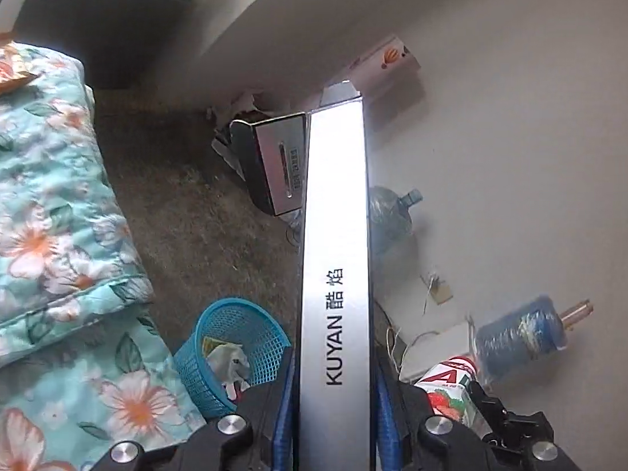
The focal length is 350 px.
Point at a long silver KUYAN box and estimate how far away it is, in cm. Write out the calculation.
Pixel: (336, 325)
Opposite edges: (297, 350), (373, 350)
Span in pixels = 373 - 297 = 76 px
Real span ≈ 2.2 cm
Depth = focal length * real span / span in pixels = 350 * 2.2 / 76 = 10.1 cm
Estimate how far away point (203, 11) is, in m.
0.910
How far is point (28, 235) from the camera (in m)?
0.187
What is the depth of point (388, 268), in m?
1.633
